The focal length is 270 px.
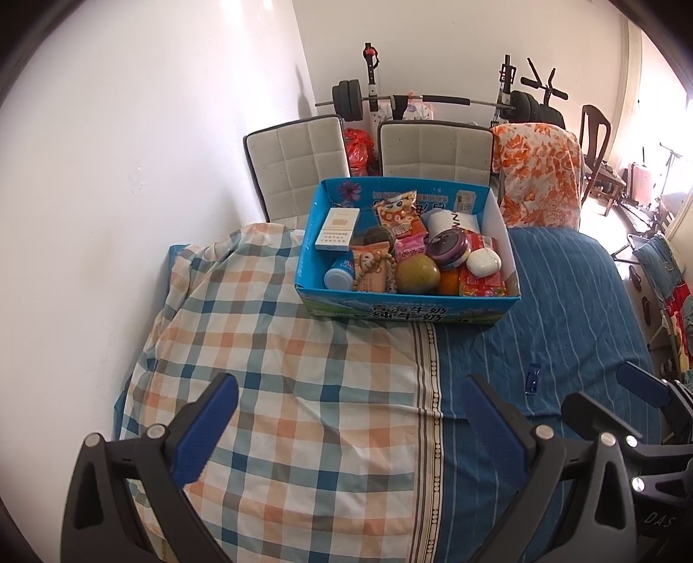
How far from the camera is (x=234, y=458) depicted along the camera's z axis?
0.359m

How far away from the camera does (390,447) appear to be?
34.8 centimetres

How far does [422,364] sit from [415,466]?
0.532 feet

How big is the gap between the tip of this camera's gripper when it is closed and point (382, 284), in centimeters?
28.7

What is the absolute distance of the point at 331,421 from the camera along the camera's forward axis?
0.385 metres

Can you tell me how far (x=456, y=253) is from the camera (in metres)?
0.343

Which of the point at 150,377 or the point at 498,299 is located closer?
the point at 498,299

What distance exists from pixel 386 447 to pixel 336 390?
0.122m

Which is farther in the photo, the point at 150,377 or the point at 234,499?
the point at 150,377

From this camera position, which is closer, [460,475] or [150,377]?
[460,475]

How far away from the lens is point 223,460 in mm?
356

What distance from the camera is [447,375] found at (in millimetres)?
377

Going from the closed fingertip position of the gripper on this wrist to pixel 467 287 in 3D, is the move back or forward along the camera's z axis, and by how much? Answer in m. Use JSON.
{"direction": "forward", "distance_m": 0.218}

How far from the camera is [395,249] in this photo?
0.405m

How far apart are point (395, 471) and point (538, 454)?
348 millimetres

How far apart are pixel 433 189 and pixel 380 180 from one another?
0.094 m

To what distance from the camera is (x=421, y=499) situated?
0.964ft

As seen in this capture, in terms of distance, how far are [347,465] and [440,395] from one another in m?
0.177

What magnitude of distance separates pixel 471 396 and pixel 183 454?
4.38 inches

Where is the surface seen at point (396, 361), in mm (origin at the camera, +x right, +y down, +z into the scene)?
(86, 108, 409)

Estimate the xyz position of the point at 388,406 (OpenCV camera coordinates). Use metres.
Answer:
(0.071, 0.173, 0.380)

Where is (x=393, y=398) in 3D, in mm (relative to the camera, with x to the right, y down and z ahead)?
(78, 162, 384)

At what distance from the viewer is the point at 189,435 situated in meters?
0.067

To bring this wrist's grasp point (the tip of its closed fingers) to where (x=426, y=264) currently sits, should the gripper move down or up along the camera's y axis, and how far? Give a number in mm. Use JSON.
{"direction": "up", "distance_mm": 75}

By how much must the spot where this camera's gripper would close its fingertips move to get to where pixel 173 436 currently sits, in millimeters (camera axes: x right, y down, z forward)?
(-53, 11, -67)
